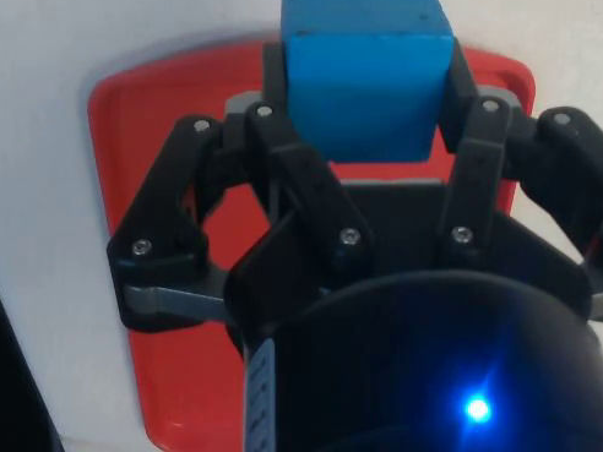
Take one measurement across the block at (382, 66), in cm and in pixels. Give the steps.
Actual span ≈ 4.3 cm
Endpoints: (286, 66), (449, 66)
Apparent span = 449 − 286 = 163 px
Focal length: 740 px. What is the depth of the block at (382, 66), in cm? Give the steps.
Distance from the camera = focal length × actual span ÷ apparent span = 740 × 4.3 ÷ 163 = 19.5 cm
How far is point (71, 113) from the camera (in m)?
0.451
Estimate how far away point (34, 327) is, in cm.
55.7
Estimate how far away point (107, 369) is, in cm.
58.5
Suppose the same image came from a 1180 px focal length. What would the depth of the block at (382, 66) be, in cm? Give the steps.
Distance from the camera = focal length × actual span ÷ apparent span = 1180 × 4.3 ÷ 163 = 31.1 cm
